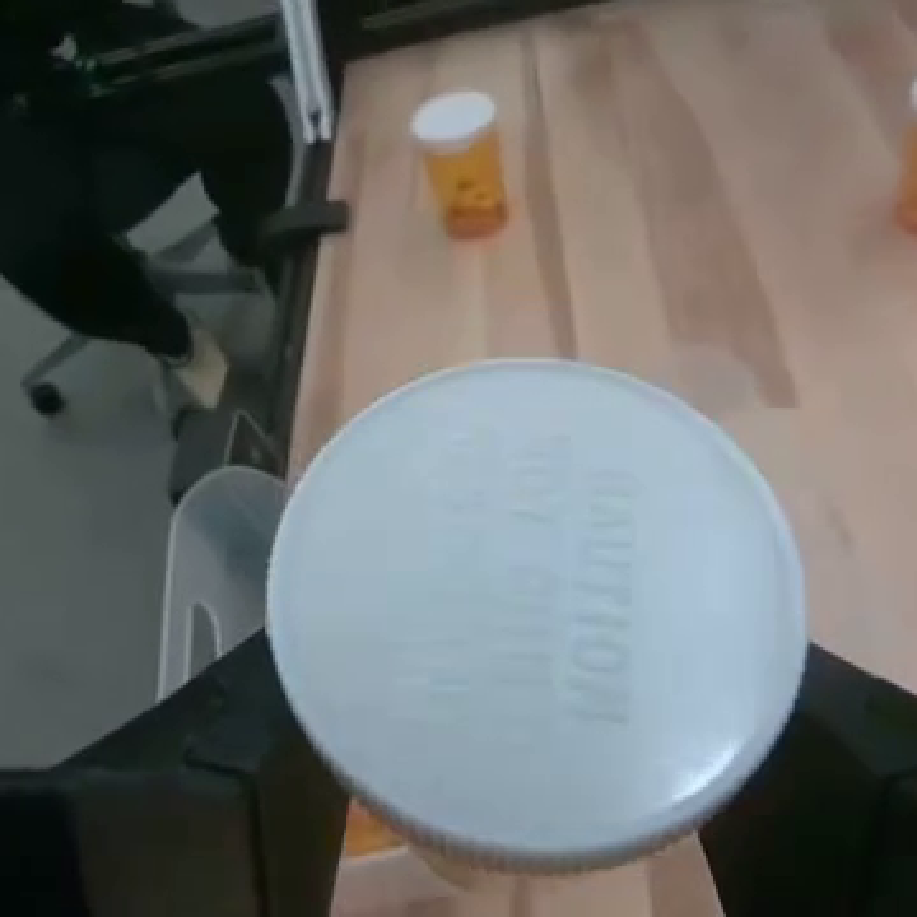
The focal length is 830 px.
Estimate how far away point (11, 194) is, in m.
1.213
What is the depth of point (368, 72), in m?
0.621
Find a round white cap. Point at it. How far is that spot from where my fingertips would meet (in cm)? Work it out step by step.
Where the fingertips would meet: at (512, 606), depth ~ 10.9 cm
Round white cap: at (454, 115), depth ~ 42.9 cm
Forward = object depth - fingertip depth = 42.9 - 10.9 = 32.0 cm
Right of the fingertips ~ 0.1 cm
Down from the fingertips ~ -20.0 cm
Distance = sqrt(forward**2 + right**2 + down**2) = sqrt(32.0**2 + 0.1**2 + (-20.0)**2) = 37.7 cm
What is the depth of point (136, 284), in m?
1.366
